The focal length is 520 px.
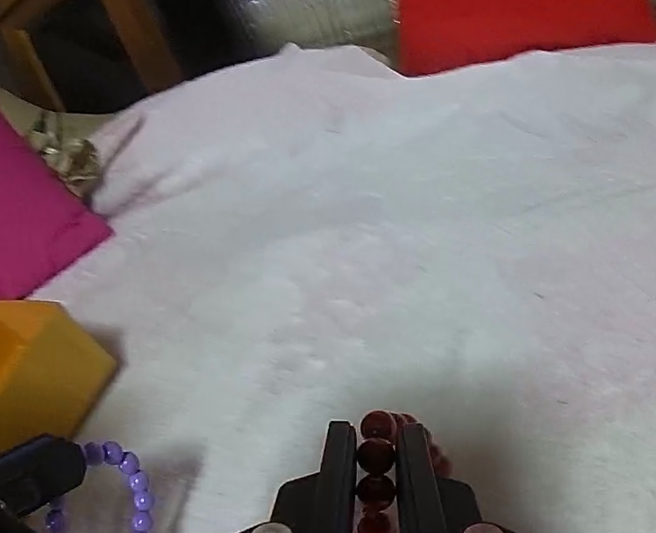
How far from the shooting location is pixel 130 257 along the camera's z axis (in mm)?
503

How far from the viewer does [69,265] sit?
1.942ft

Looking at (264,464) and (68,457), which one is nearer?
(68,457)

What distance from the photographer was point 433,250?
30.7 centimetres

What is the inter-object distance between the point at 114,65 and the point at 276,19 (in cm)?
35.3

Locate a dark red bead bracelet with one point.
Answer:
(375, 485)

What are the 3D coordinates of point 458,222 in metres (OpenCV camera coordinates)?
(0.082, -0.028, 0.319)

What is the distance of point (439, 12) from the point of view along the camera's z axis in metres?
0.70

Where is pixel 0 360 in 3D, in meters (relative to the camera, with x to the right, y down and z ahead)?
(-0.322, 0.085, 0.423)

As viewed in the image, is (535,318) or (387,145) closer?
(535,318)

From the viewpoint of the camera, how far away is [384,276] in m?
0.30

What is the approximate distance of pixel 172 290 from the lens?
0.41 m

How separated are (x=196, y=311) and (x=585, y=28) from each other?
2.055 ft

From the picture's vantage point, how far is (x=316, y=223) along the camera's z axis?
1.284 feet

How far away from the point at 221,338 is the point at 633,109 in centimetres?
37.3

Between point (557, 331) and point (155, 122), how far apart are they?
2.101ft

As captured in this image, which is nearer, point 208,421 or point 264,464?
point 264,464

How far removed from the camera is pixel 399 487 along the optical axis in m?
0.10
